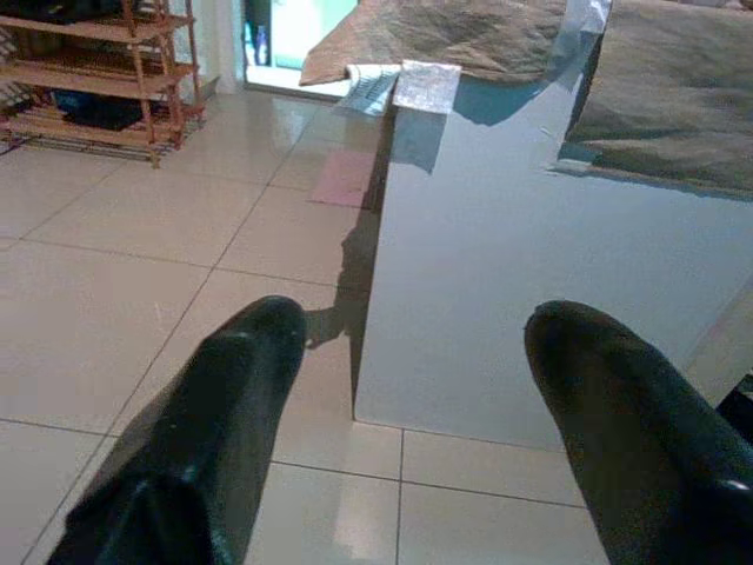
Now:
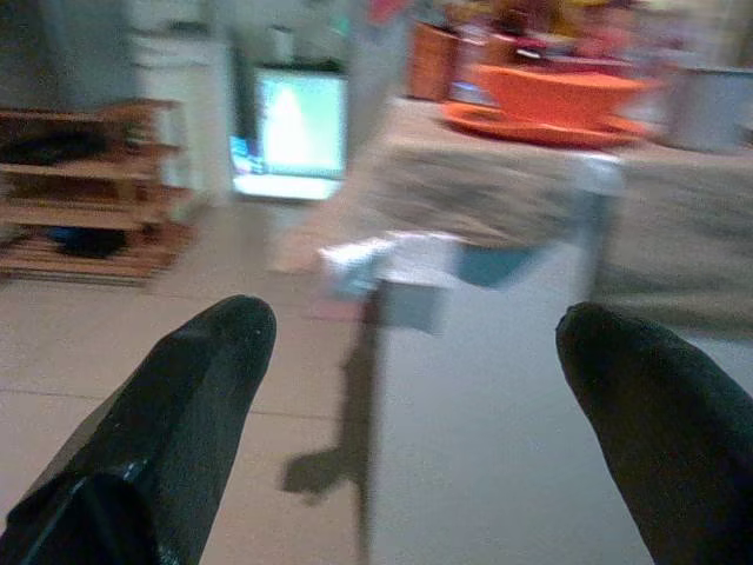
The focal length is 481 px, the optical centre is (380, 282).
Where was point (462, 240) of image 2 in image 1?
[464, 71]
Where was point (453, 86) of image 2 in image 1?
out of view
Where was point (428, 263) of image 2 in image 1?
[433, 92]
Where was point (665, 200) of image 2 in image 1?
[646, 41]
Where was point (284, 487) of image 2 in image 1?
hidden
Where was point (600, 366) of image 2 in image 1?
on the gripper
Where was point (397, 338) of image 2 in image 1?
[398, 168]
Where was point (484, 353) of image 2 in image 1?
[474, 188]
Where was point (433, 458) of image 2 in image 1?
[422, 288]
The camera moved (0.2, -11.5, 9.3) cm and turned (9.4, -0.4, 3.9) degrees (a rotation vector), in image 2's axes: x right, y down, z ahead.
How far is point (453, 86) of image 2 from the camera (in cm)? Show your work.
Match in image 1: out of view, so can't triangulate
Depth by eye ≈ 84.7 cm
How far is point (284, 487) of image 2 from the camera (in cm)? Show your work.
Match in image 1: hidden, so can't triangulate
Depth by eye ≈ 102.7 cm
